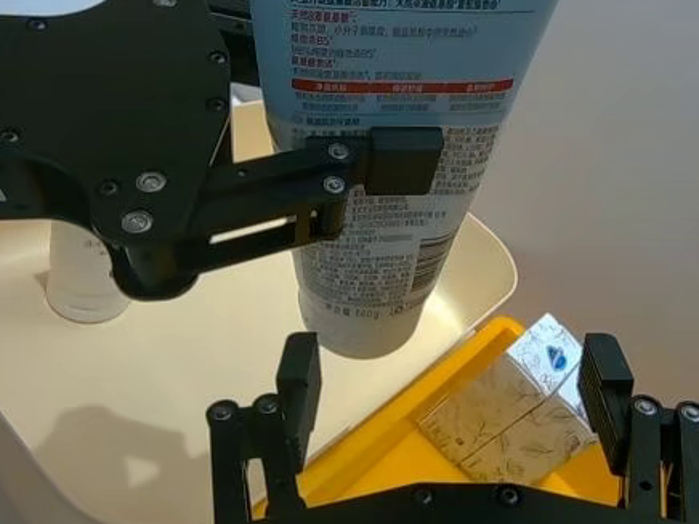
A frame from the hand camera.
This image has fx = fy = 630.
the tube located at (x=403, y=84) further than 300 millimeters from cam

no

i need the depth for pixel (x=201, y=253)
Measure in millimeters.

roughly 136 millimeters

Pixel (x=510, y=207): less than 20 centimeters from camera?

no

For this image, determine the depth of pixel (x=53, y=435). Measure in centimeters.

roughly 34.7 centimeters

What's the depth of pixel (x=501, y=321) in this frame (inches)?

roughly 16.8 inches

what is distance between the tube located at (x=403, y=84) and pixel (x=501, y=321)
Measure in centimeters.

roughly 31.1 centimeters

